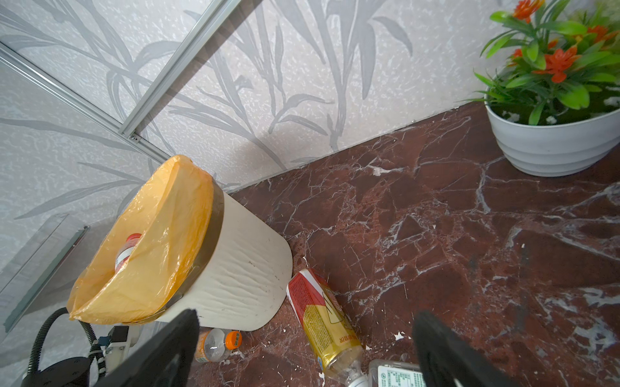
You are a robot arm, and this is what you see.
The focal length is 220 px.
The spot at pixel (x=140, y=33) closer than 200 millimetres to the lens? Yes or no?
No
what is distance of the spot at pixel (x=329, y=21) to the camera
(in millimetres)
393 millimetres
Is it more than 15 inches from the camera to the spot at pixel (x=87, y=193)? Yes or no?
Yes
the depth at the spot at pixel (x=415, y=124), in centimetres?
48.0 centimetres
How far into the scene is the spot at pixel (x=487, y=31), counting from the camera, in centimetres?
35.9 centimetres
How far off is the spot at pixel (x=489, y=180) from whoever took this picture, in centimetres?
33.7 centimetres
